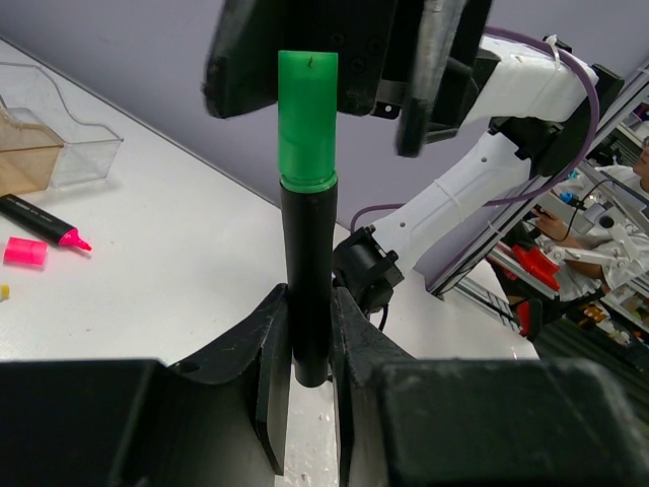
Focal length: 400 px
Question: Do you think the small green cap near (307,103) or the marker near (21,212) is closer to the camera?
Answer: small green cap

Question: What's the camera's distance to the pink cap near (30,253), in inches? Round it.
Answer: 15

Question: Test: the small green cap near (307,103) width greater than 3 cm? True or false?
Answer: False.

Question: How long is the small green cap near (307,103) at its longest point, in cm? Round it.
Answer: 3

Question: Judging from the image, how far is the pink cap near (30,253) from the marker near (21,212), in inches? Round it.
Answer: 2

